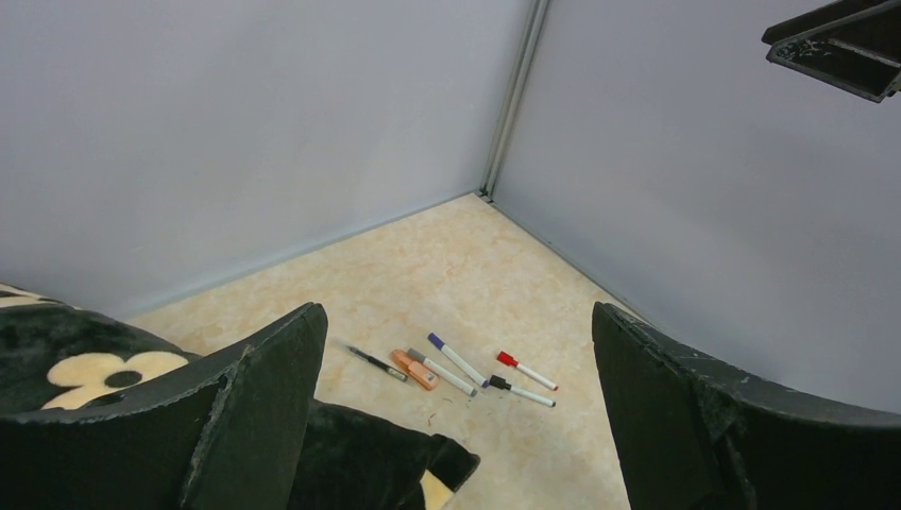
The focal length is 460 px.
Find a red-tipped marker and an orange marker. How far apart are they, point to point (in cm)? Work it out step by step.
Red-tipped marker: pixel (505, 358), depth ≈ 73.9 cm
Orange marker: pixel (426, 379), depth ≈ 67.2 cm
Offset across the image ≈ 12.3 cm
Depth offset = 73.9 - 67.2 = 6.7 cm
Distance = sqrt(offset across the image^2 + depth offset^2) = sqrt(12.3^2 + 6.7^2) = 14.0 cm
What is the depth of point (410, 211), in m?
1.00
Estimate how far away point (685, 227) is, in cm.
84.6
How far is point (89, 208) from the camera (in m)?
0.57
